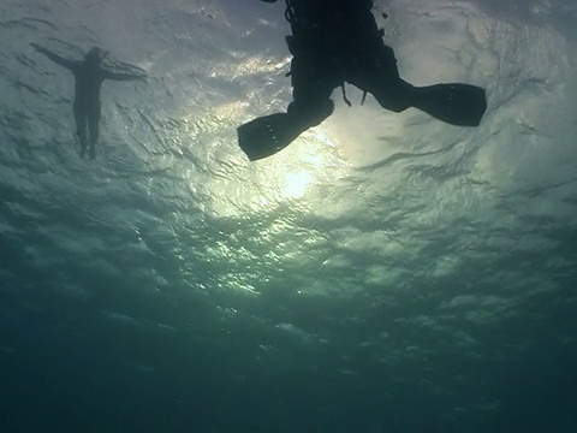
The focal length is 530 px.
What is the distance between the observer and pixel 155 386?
29.1 meters

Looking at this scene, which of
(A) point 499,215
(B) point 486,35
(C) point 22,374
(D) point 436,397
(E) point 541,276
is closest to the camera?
(B) point 486,35

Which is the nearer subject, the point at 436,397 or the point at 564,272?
the point at 564,272

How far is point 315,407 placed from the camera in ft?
92.1

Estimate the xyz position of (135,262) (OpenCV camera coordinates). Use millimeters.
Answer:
(-5513, 1664, 18794)

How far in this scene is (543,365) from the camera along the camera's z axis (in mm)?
21340

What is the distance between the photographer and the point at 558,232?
1469 centimetres

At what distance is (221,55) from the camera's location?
415 inches

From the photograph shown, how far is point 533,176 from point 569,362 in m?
11.9

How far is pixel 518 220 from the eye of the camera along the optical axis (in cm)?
1416

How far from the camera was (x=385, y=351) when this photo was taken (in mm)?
21911

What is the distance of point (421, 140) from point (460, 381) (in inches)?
594

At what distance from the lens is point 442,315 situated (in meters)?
18.9

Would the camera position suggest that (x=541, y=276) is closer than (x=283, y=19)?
No

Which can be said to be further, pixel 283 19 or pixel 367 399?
pixel 367 399

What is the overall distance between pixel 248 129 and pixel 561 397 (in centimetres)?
2419

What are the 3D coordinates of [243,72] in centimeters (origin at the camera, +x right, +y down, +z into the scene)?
(-92, -293, 1074)

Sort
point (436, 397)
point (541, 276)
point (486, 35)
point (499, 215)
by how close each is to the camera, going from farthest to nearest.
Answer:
point (436, 397), point (541, 276), point (499, 215), point (486, 35)

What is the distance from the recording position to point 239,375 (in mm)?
26490

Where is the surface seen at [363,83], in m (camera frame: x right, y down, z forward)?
(0.70, -1.24, 4.96)

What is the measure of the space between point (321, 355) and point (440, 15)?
16755 mm

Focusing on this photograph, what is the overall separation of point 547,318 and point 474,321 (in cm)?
240

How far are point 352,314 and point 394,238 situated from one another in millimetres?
5479
